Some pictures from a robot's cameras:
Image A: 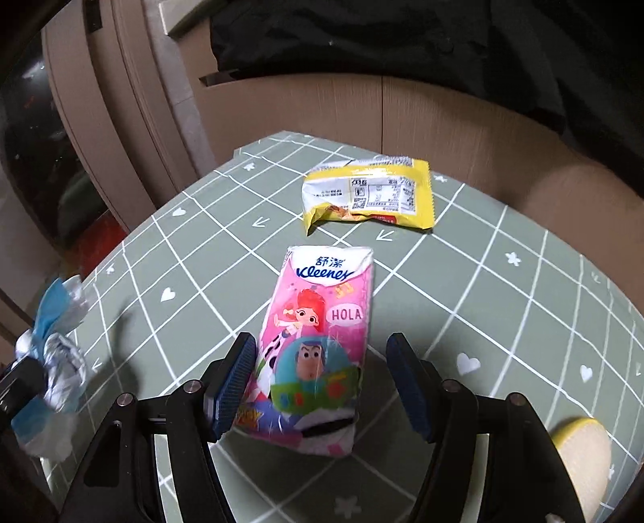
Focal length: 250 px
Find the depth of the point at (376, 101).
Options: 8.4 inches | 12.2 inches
8.4 inches
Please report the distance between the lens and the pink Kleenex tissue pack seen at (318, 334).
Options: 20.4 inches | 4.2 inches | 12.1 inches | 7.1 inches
4.2 inches
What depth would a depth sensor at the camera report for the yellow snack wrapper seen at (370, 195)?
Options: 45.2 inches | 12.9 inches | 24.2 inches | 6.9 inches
6.9 inches
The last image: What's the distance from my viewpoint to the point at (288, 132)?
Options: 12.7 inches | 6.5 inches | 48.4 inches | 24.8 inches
12.7 inches
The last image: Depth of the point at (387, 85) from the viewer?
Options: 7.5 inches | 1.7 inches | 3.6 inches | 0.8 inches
7.5 inches
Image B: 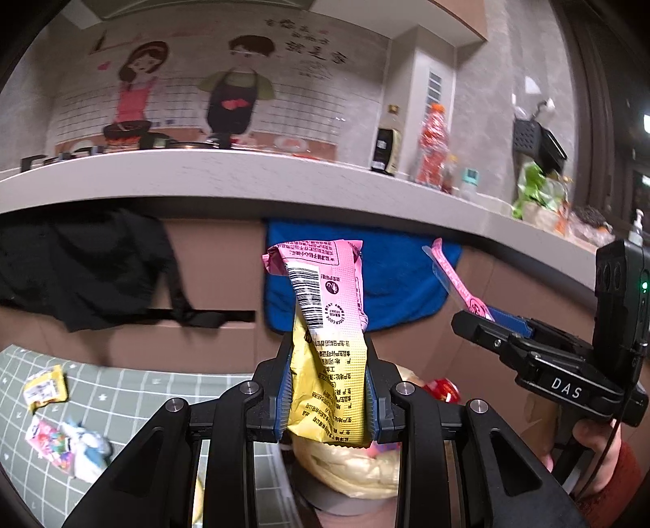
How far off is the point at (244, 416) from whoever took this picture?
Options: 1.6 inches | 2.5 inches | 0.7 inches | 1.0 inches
2.5 inches
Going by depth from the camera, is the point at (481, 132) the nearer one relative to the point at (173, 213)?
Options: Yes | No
No
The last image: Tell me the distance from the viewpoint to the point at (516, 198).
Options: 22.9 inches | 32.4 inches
22.9 inches
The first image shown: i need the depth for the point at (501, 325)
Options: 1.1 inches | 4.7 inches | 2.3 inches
4.7 inches
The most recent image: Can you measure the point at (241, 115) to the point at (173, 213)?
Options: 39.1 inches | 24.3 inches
24.3 inches
